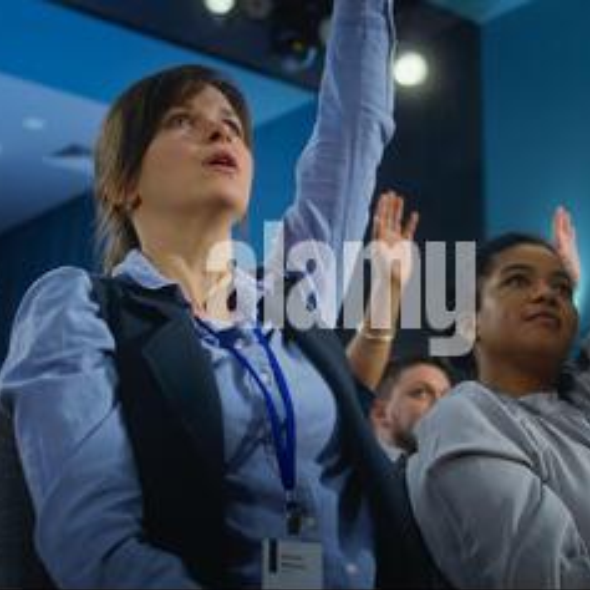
Input: Estimate the true distance between the id badge on lanyard at pixel [282, 551] and the blue lanyard at pixel [275, 419]. Use m. Just the number.
Output: 0.19
Input: What's farther from the viewpoint: the blue lanyard at pixel [275, 419] or point [416, 11]?
Output: point [416, 11]
Input: Please determine how far apart point [103, 13] and point [416, 11] are. Use m. Just the number.
Output: 1.67
